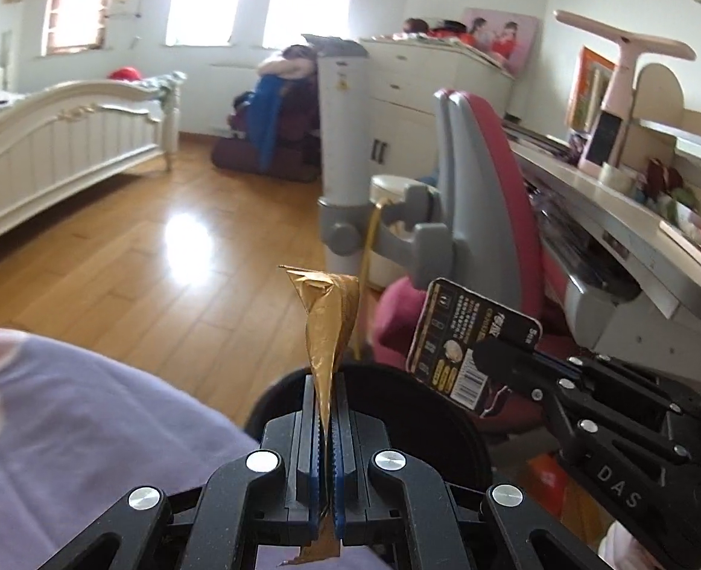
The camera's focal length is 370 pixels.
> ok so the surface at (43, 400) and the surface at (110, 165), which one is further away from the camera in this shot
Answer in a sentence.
I think the surface at (110, 165).
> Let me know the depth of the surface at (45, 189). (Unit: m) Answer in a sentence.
That's 1.233 meters.
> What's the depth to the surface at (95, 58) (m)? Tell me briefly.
2.502 meters or so.
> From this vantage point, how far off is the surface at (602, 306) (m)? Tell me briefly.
Looks like 0.281 meters.
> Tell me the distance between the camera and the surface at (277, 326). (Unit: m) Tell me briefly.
1.186 meters from the camera.
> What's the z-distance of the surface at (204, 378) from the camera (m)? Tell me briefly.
0.926 meters.
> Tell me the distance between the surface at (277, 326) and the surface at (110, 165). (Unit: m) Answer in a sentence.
My estimate is 1.447 meters.
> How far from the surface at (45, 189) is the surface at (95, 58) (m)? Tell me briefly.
About 2.442 meters.
